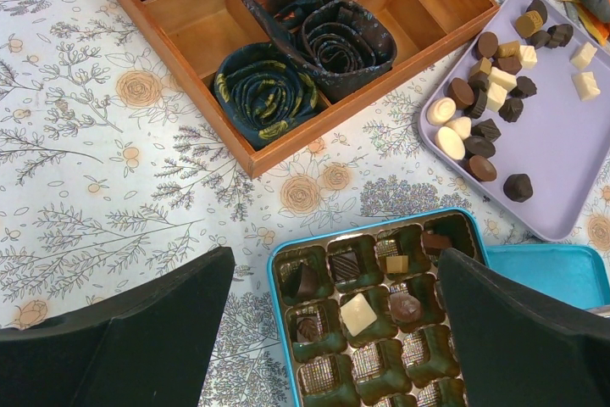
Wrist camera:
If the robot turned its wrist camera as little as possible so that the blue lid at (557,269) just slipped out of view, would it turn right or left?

Left

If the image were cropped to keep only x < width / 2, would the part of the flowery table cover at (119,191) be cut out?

No

